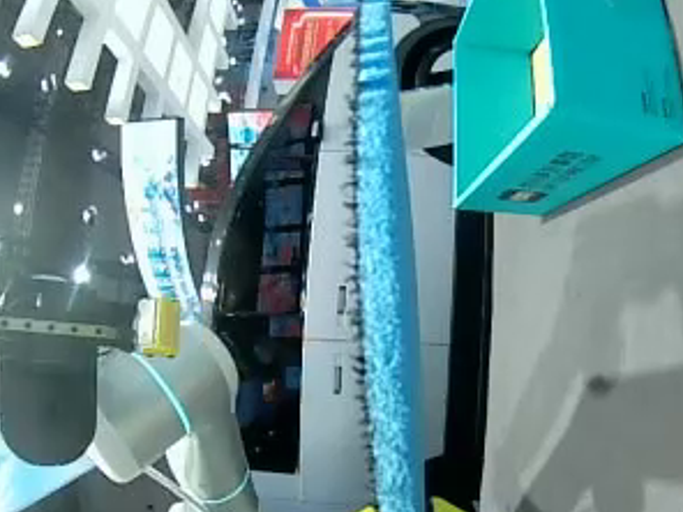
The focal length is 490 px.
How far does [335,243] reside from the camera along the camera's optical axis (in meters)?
2.639

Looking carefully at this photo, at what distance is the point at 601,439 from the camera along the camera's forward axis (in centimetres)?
46.2

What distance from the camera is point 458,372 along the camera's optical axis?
2.547m

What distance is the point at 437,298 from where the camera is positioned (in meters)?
2.615

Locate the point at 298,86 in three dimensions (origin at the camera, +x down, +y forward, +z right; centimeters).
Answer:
(-102.3, 282.7, -27.6)

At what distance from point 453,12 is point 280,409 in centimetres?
278.7

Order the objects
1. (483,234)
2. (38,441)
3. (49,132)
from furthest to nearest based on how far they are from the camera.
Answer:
(49,132)
(483,234)
(38,441)

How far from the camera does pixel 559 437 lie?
572mm

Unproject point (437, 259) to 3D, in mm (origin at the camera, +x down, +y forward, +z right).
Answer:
(14, 2642, 520)

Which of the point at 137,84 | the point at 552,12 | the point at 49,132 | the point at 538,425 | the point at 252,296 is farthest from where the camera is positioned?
the point at 137,84

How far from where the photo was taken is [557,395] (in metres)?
0.595

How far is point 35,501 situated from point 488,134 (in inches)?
277.58

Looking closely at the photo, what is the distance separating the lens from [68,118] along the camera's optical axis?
19.077 feet

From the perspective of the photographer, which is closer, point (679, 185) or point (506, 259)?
point (679, 185)

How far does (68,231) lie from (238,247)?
444.0 cm

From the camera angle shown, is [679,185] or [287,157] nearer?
[679,185]

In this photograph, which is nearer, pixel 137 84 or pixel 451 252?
pixel 451 252

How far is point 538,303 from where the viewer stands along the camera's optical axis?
700mm

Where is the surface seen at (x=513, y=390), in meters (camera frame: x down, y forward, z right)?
(0.228, 0.778, 0.293)

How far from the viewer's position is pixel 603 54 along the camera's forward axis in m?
0.348

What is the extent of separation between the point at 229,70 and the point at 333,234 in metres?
5.708

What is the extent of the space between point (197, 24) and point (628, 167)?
26.945ft

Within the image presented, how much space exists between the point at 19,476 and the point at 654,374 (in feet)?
21.807
